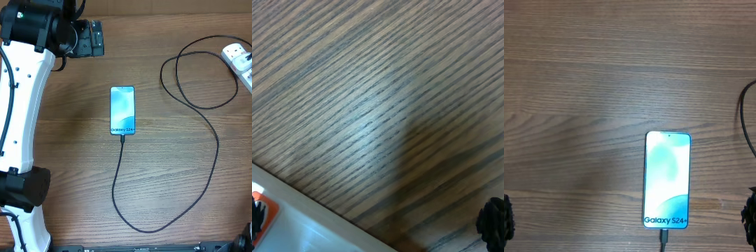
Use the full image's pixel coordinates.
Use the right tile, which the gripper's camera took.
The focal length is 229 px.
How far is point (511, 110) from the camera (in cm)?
36.7
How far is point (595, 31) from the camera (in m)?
0.384
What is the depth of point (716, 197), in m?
0.387
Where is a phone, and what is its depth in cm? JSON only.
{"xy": [667, 180], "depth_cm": 37.2}
